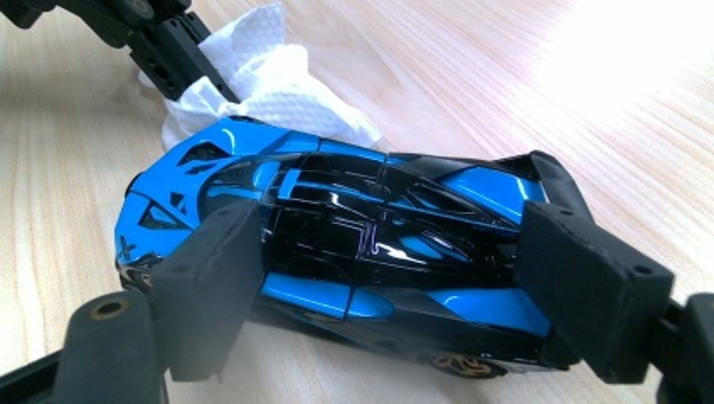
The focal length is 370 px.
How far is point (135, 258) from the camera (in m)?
0.092
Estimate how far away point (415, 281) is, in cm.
9.8
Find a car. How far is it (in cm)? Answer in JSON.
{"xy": [389, 224], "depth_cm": 10.2}
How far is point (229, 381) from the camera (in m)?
0.108
